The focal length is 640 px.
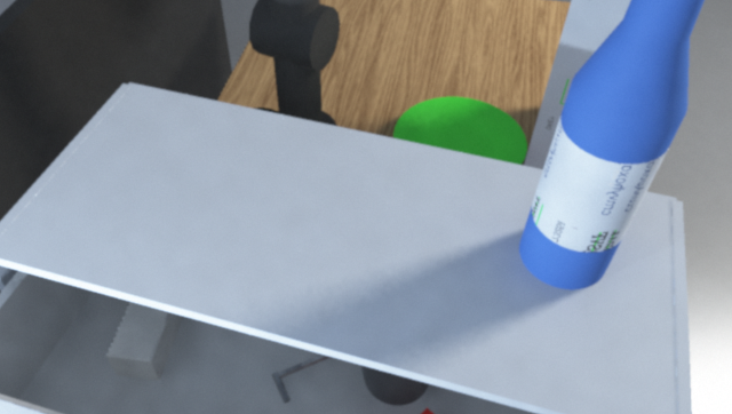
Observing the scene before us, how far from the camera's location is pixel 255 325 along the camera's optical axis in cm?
40.2

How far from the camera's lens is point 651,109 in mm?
320

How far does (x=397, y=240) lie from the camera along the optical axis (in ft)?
1.482

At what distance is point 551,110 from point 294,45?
0.287 metres

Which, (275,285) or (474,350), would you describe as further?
(275,285)

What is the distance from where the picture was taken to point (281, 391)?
486mm

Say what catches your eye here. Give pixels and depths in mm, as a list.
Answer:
- hex key [291, 371]: 498 mm
- bottle [618, 122]: 326 mm
- plate [463, 128]: 889 mm

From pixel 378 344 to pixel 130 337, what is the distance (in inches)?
8.07

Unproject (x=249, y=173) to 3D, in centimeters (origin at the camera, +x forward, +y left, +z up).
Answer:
(49.3, 8.9, 2.6)

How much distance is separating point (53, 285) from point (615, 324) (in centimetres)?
40.8

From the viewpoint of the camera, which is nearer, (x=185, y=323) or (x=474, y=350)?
(x=474, y=350)

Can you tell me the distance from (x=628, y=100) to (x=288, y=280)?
0.765ft

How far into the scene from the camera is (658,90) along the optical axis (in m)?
0.315

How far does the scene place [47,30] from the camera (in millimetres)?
746

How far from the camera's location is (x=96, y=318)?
20.90 inches

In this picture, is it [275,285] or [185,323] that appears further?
[185,323]

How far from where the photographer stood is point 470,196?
0.483 metres

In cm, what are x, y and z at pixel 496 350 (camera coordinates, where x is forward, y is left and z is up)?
(39.5, -8.0, -8.8)
